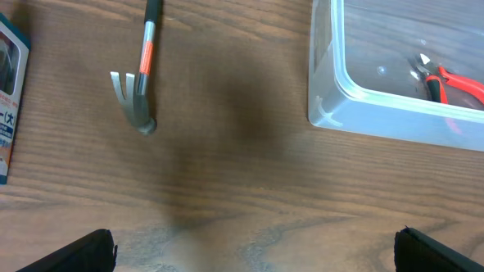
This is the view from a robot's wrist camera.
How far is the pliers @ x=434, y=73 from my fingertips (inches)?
12.8 in
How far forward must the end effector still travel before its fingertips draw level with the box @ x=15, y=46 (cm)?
16.9 cm
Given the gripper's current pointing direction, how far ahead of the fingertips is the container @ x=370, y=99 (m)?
0.103 m
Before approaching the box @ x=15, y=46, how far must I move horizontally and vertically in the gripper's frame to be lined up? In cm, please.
21.2 cm left; 5.1 cm up
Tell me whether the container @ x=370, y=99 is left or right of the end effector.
right
